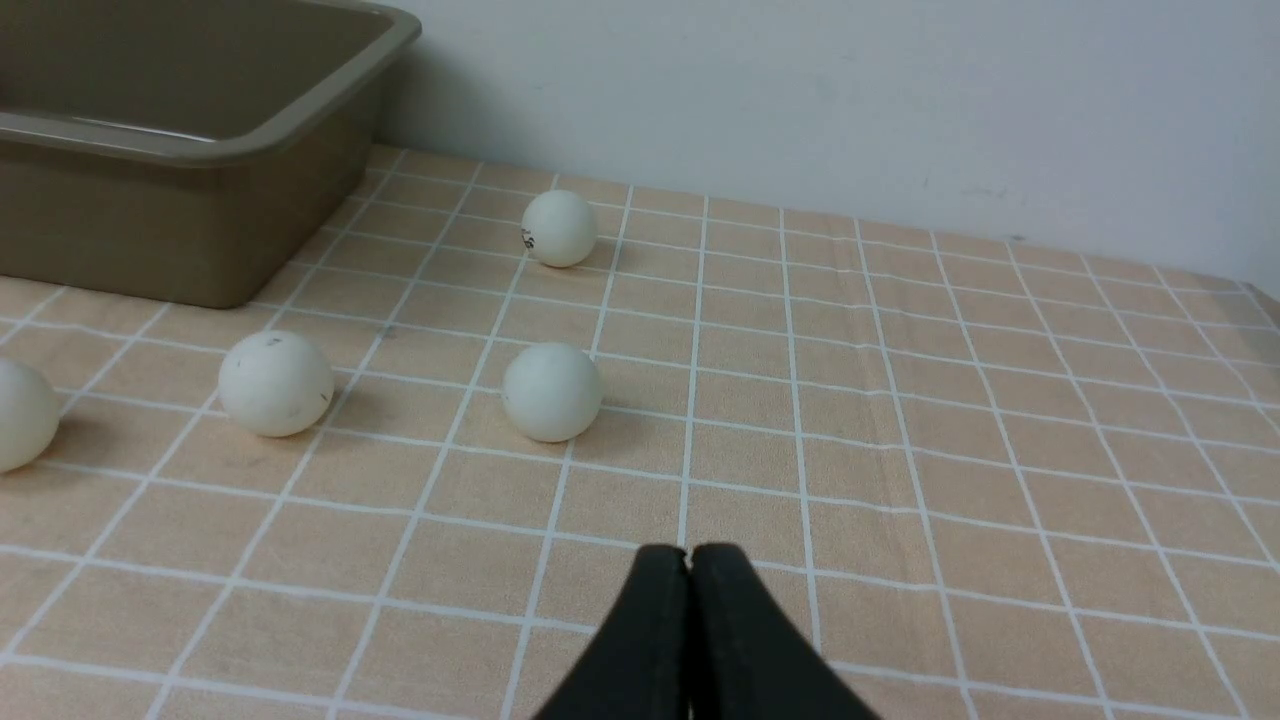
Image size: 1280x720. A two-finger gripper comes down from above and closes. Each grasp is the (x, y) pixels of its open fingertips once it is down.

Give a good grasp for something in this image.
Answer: [[475, 428], [611, 394]]

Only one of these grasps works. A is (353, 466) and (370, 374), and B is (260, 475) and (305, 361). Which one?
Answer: B

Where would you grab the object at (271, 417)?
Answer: [[199, 411], [360, 411]]

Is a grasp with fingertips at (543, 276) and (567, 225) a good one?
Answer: Yes

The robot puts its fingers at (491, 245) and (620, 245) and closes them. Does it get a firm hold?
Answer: Yes

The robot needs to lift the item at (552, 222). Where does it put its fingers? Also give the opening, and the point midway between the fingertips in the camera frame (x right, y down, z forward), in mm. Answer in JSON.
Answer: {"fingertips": [[493, 239], [622, 260]], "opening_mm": 69, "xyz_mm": [-54, -67, 480]}

